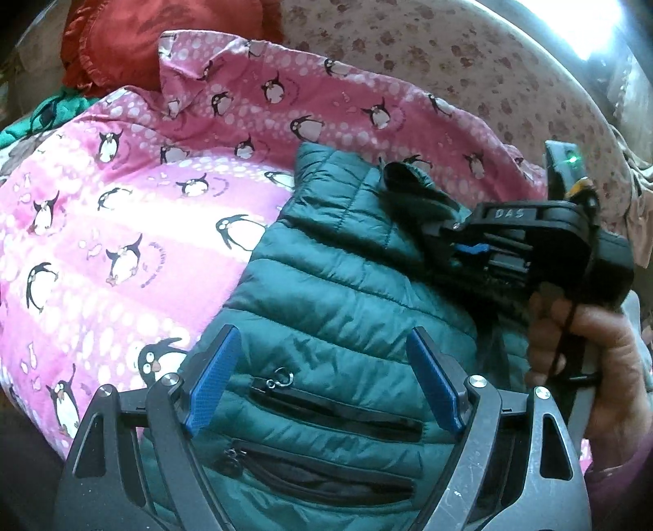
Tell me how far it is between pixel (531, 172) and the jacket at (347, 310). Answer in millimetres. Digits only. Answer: 437
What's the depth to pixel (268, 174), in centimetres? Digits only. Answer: 33.3
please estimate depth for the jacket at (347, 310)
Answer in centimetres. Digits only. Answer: 17.6
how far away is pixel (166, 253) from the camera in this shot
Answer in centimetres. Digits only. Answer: 18.9
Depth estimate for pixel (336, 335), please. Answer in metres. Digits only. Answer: 0.163
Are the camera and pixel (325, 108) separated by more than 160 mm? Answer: yes
